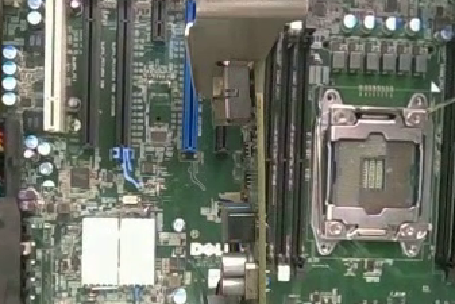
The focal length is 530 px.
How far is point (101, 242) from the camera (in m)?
0.326
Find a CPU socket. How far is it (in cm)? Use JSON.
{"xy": [370, 150], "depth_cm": 33.2}
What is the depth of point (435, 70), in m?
0.333
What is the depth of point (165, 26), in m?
0.322
